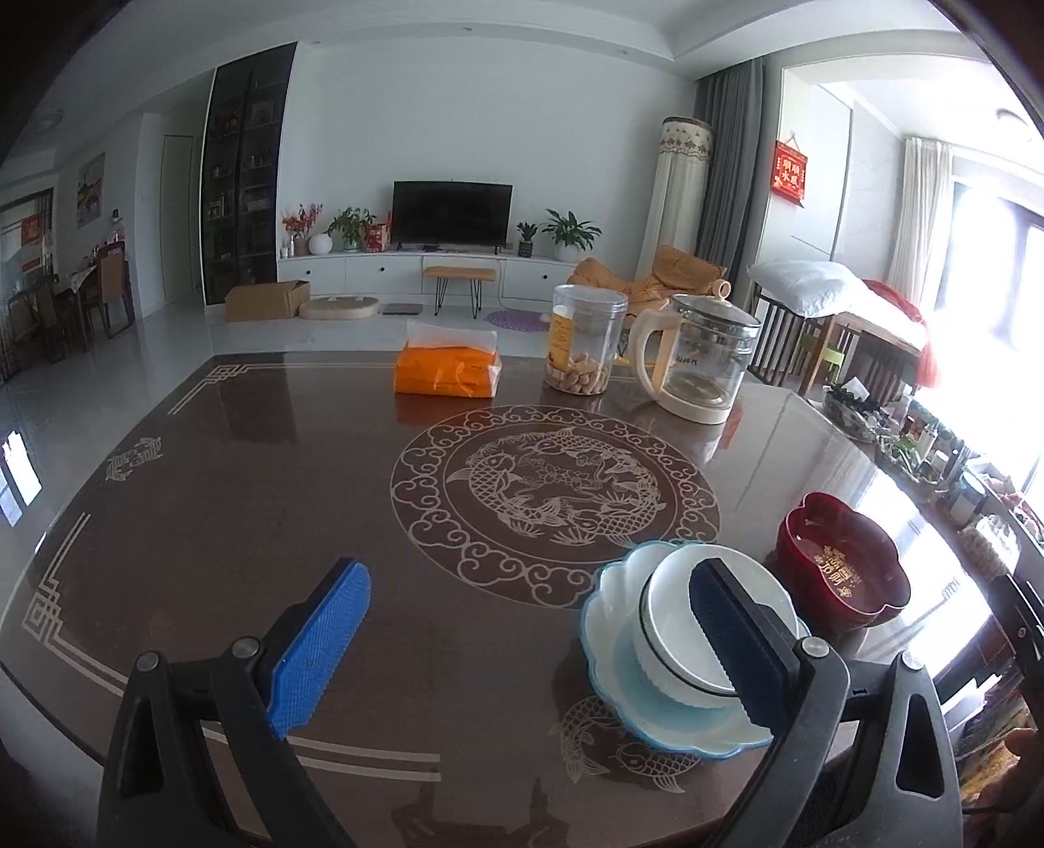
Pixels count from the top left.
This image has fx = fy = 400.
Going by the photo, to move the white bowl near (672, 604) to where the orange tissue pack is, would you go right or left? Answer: left
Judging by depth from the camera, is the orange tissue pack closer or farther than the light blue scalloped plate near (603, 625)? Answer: farther
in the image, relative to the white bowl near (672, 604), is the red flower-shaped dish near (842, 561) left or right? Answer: right
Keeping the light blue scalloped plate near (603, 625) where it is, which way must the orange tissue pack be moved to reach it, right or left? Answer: right
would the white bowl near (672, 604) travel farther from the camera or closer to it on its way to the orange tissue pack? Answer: farther
